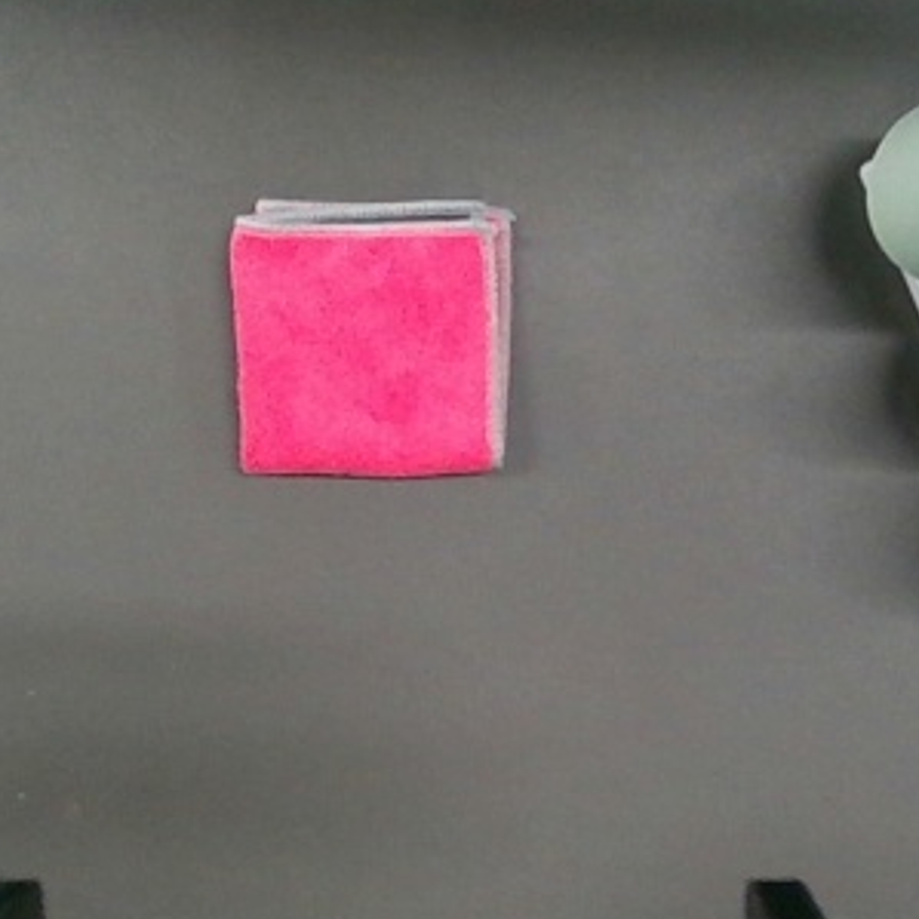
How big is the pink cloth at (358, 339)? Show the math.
True size: about 12.1 cm
Edges: (238, 339), (508, 339)
Size in the image = 508 - 238 = 270 px
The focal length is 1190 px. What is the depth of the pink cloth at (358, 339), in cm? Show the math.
Distance = focal length * true size / size in the image = 1190 * 12.1 / 270 = 53.3 cm
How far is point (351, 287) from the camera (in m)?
0.529
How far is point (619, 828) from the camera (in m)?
0.580
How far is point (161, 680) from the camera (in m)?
0.572
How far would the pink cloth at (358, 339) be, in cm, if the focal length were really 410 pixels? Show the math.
Distance = focal length * true size / size in the image = 410 * 12.1 / 270 = 18.4 cm
